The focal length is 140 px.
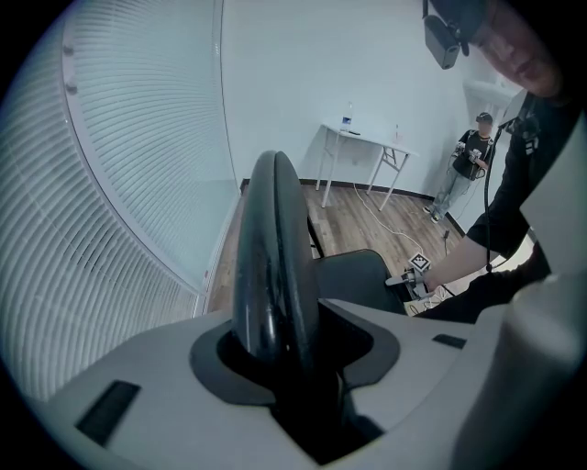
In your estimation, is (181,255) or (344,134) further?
(344,134)

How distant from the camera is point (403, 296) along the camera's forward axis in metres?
0.41

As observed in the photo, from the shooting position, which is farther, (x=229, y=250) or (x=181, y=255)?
(x=229, y=250)

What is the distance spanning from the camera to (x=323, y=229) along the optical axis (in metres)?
1.25

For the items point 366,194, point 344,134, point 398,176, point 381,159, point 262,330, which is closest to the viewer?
point 262,330

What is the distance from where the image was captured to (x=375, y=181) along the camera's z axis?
175.3 cm

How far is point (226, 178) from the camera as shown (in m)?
1.12

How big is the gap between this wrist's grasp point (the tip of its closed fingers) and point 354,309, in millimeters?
44

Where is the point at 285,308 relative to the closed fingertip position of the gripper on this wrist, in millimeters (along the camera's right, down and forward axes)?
(-12, -11, -36)

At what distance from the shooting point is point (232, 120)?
3.484 feet

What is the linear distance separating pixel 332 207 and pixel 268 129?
106.3cm

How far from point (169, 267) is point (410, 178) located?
2833mm

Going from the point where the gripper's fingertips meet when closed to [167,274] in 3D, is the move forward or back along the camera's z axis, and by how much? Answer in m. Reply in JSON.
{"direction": "forward", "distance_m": 0.355}

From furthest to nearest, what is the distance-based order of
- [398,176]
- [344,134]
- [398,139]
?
[398,176] > [398,139] > [344,134]

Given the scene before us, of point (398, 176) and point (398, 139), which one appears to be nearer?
point (398, 139)

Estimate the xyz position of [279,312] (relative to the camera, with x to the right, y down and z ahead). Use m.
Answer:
(-0.007, 0.043, 0.070)

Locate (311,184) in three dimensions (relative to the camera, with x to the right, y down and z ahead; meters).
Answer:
(0.246, -0.656, 1.763)

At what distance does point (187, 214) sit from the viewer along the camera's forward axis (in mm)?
620

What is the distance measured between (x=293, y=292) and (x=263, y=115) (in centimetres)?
157.1

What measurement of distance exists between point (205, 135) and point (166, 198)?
0.55m

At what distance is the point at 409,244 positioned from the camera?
1216mm

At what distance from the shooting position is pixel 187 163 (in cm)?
57.3

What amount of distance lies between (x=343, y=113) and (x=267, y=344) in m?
1.75

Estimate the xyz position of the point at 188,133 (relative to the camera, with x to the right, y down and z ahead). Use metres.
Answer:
(-0.547, -0.530, 0.527)

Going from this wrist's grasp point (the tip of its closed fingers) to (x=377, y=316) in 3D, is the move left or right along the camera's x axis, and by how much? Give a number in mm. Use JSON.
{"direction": "right", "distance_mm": 45}

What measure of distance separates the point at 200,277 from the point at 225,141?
1.10 metres

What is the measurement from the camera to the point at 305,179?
1694 mm
